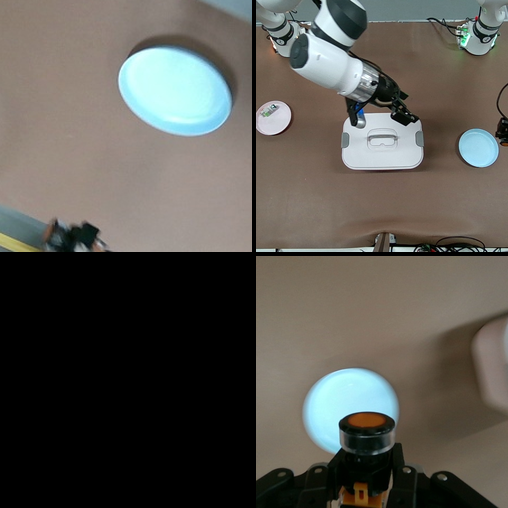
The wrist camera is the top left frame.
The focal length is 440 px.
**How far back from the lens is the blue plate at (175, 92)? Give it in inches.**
27.7in

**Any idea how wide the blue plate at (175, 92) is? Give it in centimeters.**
18.5cm

